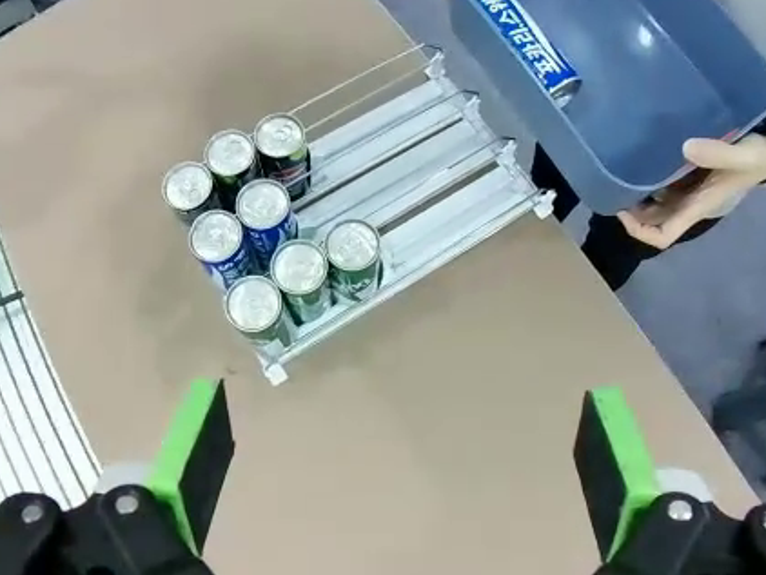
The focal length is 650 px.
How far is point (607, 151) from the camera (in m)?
0.572
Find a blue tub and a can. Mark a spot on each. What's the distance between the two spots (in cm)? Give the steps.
Blue tub: at (670, 69), depth ≈ 58.7 cm
Can: at (298, 269), depth ≈ 58.2 cm
Gap in the image plane ≈ 40.4 cm
Depth gap = 58.7 − 58.2 = 0.5 cm
Straight-line distance = √(gap in the image plane² + depth gap²) = √(40.4² + 0.5²) = 40.4 cm
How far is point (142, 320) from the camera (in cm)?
70.0
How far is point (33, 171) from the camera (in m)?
0.765
